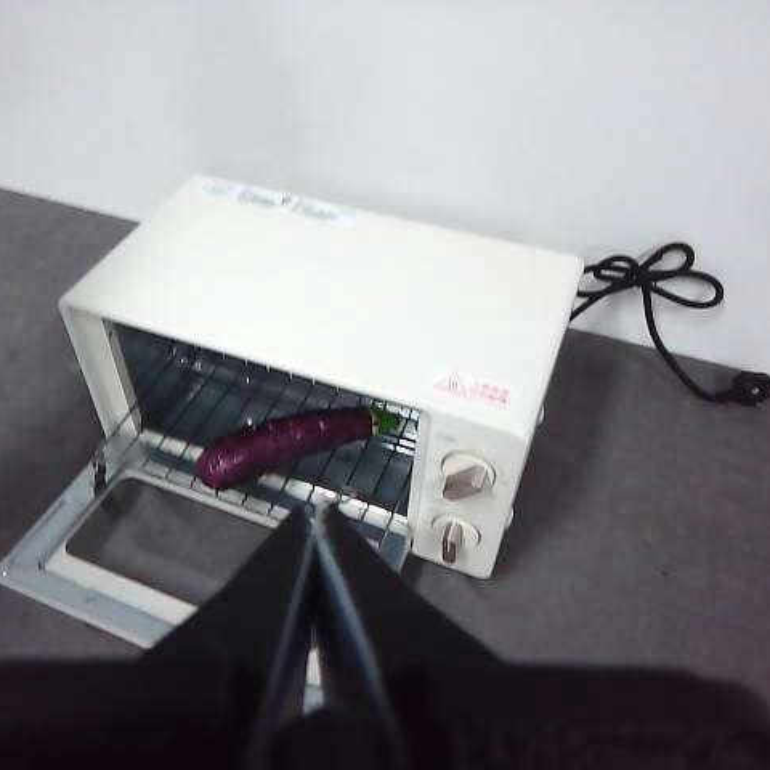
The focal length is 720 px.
**Could you tell me how long the eggplant at pixel (270, 445) is in the real world? Tell me briefly.**
It measures roughly 0.152m.

**What's the minimum gripper opening that fits around the eggplant at pixel (270, 445)? Tell me briefly.**
I'd put it at 0.033m.

**Depth to the eggplant at pixel (270, 445), please. Tell me briefly.**
It's about 0.559m away.

